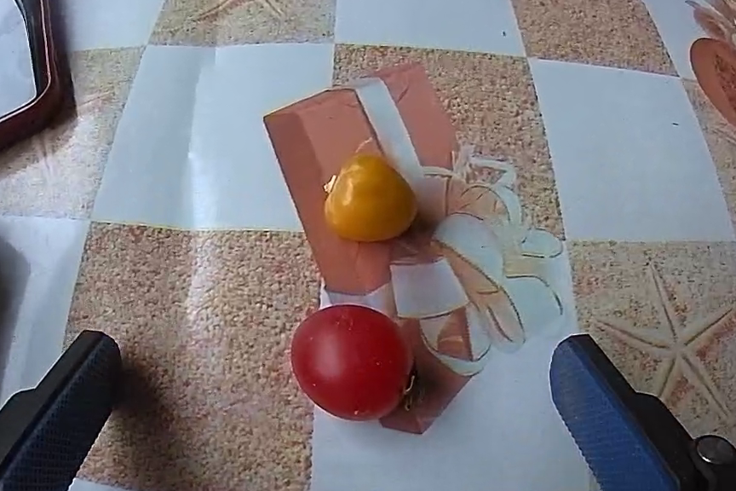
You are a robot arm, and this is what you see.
Question: Can you confirm whether the red tomato near (352,360) is wider than 5 cm?
Answer: no

Question: To reach the small yellow fruit near (370,202), which vertical direction in the picture must the red tomato near (352,360) travel?
Answer: up

Question: Is the small yellow fruit near (370,202) too wide for the robot's fingers, which open to 5 cm?
Answer: no

